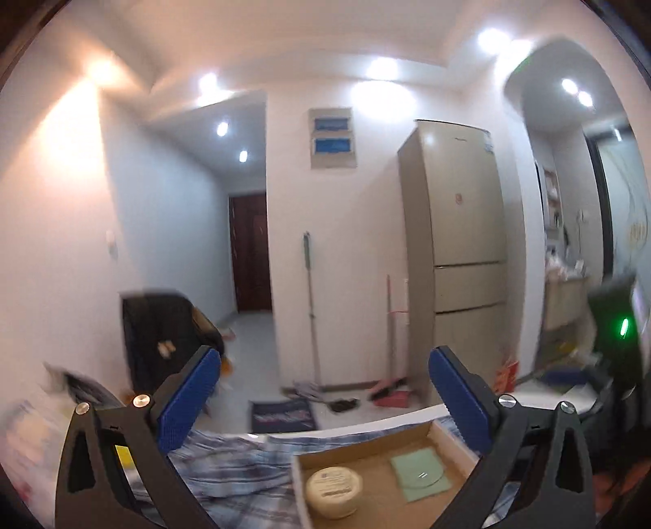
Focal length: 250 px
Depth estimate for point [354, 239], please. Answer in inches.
66.1

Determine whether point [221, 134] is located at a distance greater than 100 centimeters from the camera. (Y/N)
Y.

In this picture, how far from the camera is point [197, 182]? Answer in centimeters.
299.0

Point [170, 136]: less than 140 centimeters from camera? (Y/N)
N.

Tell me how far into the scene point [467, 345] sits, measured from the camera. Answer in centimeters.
125.2

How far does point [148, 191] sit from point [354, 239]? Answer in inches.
78.6

